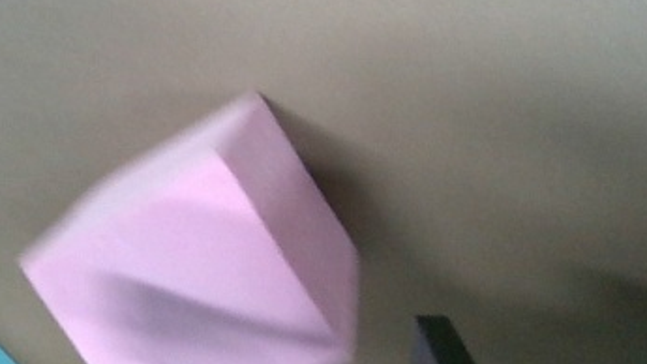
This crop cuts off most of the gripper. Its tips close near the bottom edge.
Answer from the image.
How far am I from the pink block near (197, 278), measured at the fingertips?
16 mm
